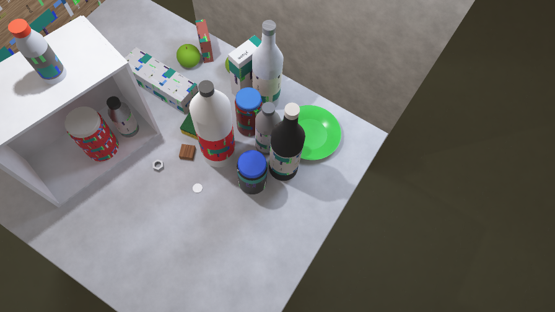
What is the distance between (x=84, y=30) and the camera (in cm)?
85.8

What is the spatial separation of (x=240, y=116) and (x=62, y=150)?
18.61 inches

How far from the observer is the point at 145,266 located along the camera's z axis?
38.29 inches

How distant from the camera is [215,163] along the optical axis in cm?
105.6

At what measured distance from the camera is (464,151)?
2.131 metres

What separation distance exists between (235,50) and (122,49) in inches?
16.03

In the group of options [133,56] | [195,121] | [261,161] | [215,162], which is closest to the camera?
[195,121]

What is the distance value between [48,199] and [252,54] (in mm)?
589

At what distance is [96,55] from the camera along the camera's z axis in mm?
834

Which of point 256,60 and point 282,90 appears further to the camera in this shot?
point 282,90

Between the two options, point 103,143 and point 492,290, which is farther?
point 492,290

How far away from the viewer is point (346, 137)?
1.135 meters

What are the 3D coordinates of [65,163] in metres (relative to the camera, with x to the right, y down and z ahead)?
(-0.541, 0.018, 1.059)

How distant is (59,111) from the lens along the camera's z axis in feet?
3.345

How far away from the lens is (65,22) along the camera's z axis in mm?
1202

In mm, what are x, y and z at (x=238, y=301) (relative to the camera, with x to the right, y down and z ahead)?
(-89, 334, 951)

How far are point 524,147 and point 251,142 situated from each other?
1.709m
